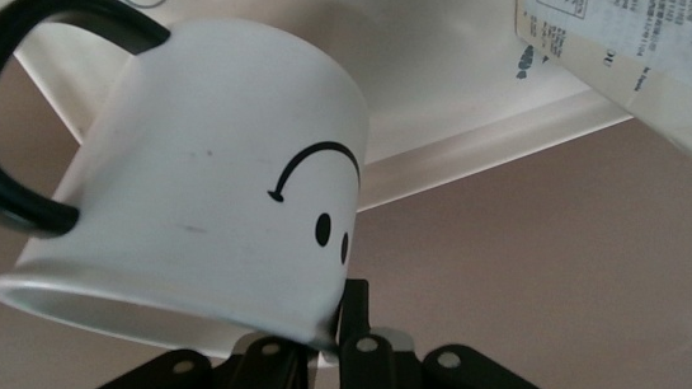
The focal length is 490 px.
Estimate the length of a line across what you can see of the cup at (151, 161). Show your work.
Physical span ≈ 9.8 cm
Opposite edges: (118, 335), (178, 24)
Apparent span = √((178 − 118)² + (335 − 24)²) = 317 px
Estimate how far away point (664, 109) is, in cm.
15.2
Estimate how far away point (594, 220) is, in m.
0.306
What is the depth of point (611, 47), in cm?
16.9
